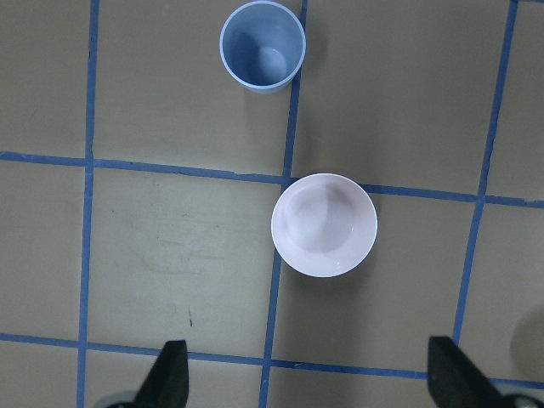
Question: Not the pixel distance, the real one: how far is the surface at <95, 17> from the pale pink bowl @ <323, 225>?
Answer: I get 0.366m.

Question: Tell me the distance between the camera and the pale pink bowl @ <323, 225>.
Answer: 0.488m, roughly.

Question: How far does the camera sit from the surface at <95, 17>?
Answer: Estimated at 0.458m.

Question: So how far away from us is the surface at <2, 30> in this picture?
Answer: Estimated at 0.461m.

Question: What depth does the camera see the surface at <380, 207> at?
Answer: 0.487m, roughly.

